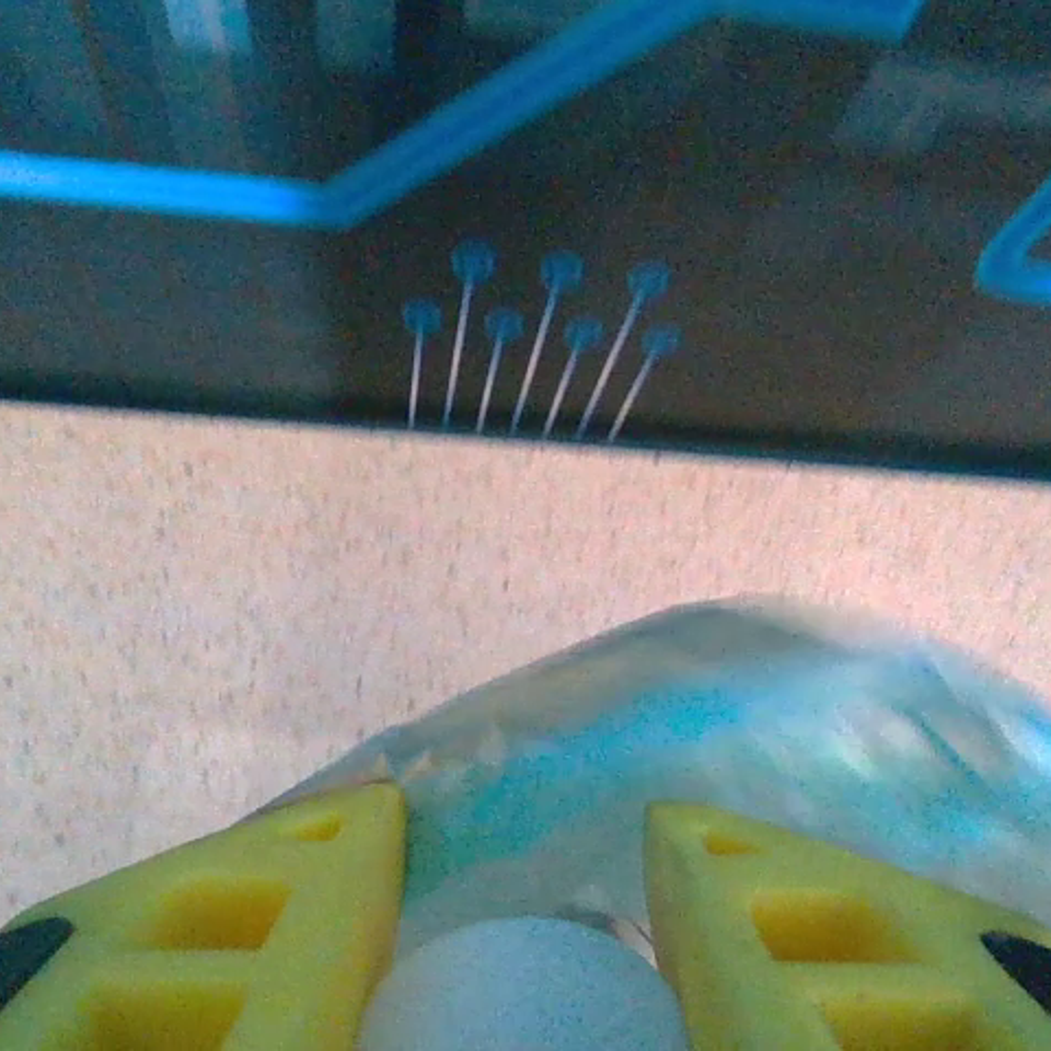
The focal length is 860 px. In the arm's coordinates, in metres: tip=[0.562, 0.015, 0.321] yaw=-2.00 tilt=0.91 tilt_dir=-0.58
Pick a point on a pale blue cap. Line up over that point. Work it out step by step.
Pale blue cap: pixel (522, 990)
Where the gripper would land: (390, 891)
Offset right in the picture ≈ -0.002 m
Offset up in the picture ≈ -0.014 m
Picture right, in the arm's axes = (cos(yaw), sin(yaw)) = (cos(-2.00), sin(-2.00)) = (-0.416, -0.909)
Picture up, in the arm's axes = (-sin(yaw), cos(yaw)) = (0.909, -0.416)
Move = offset right × picture right + offset up × picture up = -0.002 × (-0.416, -0.909) + (-0.014) × (0.909, -0.416) = (-0.012, 0.008) m
New position = tip + move = (0.562, 0.015) + (-0.012, 0.008) = (0.550, 0.023) m
Length of the move = √((-0.012)² + 0.008²) = 0.014 m
Lined up to begin with (within 0.02 m)? 0.014 < 0.02, so yes
